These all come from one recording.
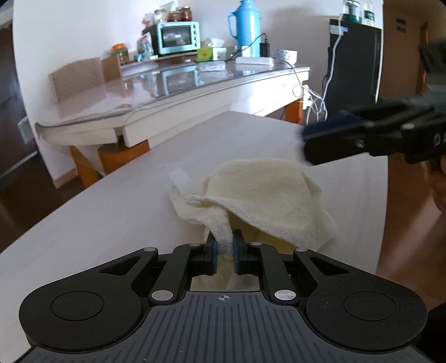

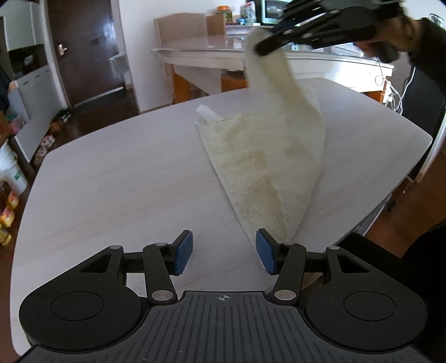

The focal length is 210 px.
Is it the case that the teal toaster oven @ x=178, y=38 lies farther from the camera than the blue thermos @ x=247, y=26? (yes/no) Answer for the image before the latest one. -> Yes
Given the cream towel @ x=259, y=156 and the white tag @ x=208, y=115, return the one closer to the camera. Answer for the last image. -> The cream towel
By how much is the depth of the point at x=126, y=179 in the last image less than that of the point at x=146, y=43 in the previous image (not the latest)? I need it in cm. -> 113.6 cm
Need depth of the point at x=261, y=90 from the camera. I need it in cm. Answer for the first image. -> 59.6 cm
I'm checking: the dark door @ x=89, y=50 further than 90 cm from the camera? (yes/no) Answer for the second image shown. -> Yes
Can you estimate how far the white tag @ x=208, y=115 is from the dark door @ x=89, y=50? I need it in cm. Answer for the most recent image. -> 331.7 cm
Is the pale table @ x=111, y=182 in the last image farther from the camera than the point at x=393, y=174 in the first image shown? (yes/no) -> No
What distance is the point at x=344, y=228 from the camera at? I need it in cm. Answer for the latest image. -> 17.3 cm
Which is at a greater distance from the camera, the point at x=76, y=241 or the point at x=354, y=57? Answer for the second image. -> The point at x=354, y=57
